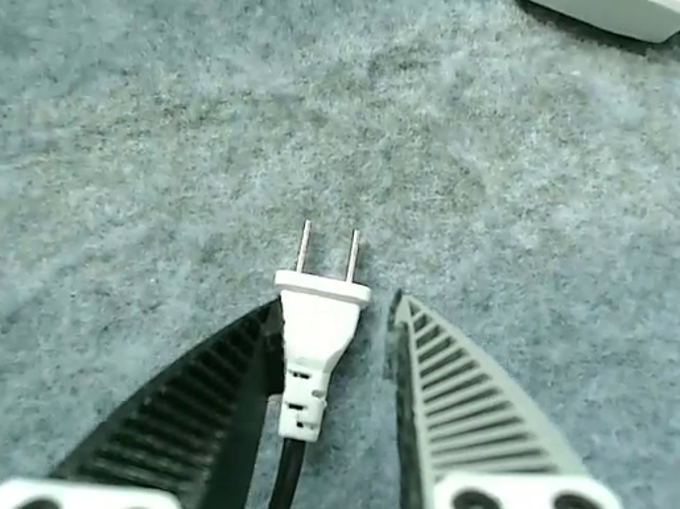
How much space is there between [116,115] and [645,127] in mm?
148

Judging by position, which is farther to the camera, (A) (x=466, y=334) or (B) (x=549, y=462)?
(A) (x=466, y=334)

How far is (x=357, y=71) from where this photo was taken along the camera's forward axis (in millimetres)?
167

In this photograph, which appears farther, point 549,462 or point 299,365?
point 299,365

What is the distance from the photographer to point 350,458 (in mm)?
149

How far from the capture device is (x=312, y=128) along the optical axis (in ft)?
0.535

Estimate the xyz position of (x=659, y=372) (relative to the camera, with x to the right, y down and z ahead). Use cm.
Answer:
(8.4, 3.1, 16.2)

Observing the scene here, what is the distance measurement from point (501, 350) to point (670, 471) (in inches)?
2.05

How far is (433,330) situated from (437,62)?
3.44 inches

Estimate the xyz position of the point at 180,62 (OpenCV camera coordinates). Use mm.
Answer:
(-44, -53, 163)

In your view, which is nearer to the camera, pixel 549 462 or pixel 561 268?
pixel 549 462

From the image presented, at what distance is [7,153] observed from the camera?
0.153 meters

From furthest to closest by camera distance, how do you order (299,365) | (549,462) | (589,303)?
(589,303), (299,365), (549,462)

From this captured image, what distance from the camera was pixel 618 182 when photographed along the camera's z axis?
169 mm

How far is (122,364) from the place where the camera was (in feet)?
0.483

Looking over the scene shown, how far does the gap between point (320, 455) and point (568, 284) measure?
80 millimetres

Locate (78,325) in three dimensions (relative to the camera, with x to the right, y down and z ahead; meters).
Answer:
(-0.065, 0.018, 0.148)

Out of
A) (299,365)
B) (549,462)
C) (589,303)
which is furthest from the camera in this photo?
(589,303)

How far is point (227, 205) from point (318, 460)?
6.9cm

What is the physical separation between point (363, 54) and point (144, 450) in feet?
0.409

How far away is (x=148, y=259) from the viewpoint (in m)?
0.152

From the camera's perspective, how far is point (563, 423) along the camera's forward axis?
15.7 centimetres

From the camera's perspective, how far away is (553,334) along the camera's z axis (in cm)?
16.1
